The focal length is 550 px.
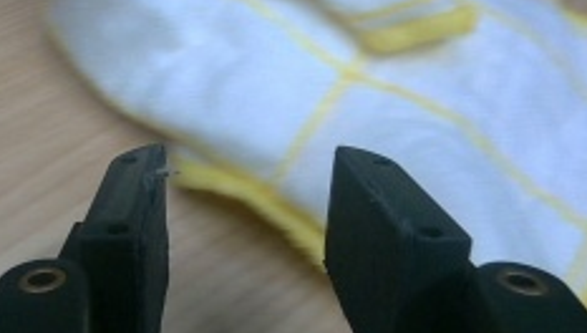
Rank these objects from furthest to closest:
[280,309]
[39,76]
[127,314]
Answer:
[39,76] → [280,309] → [127,314]

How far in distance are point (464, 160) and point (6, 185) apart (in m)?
0.12

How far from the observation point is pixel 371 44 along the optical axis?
161mm

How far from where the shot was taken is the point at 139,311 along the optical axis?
7.4 centimetres

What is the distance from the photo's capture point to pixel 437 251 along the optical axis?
76 mm

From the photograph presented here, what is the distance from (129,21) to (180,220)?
5.7 centimetres

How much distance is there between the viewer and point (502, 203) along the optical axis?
0.15 metres

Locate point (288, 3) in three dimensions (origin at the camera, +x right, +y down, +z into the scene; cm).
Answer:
(-0.2, -4.6, 15.9)

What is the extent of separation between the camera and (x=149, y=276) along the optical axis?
3.13 inches

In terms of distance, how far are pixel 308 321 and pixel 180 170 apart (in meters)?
0.05

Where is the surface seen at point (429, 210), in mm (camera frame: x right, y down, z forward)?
(19, 6, 83)

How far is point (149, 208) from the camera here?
8.3cm

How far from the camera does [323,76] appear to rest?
0.15 m

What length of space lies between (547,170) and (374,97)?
0.06m

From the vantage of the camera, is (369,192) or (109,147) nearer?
(369,192)

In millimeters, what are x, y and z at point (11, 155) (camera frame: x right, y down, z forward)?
(-79, -3, 143)

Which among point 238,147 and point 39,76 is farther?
point 39,76

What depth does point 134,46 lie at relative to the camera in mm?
148

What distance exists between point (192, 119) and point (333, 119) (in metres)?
0.04

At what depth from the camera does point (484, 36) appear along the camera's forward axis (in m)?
0.18

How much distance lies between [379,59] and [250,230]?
61 mm

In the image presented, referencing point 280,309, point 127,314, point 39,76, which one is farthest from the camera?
point 39,76
